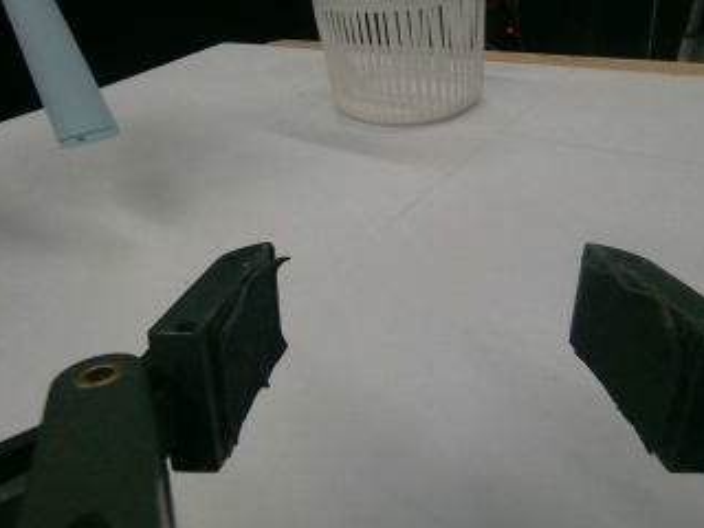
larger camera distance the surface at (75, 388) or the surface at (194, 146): surface at (194, 146)
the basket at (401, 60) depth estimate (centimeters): 32.3
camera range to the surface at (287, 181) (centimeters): 31.9
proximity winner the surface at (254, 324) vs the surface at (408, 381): surface at (254, 324)
